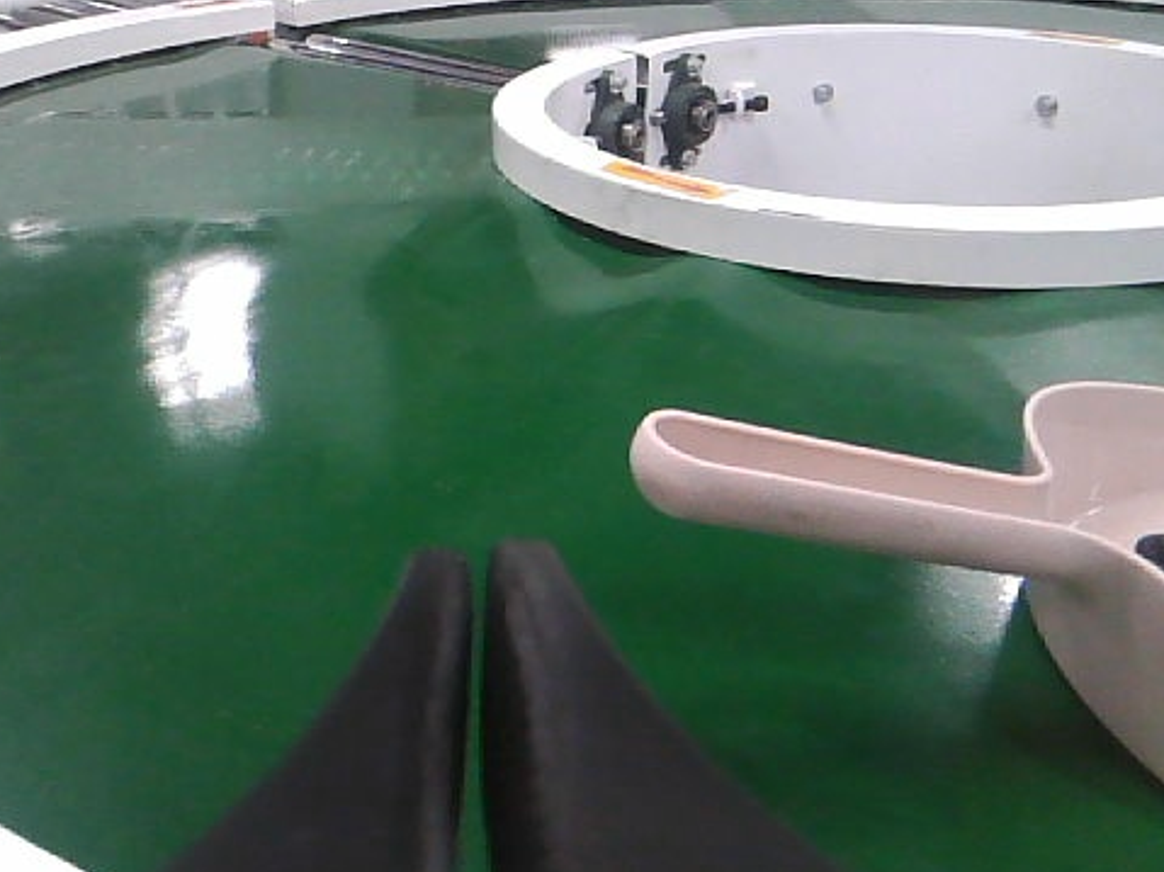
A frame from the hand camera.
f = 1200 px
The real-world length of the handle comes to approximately 117 mm.
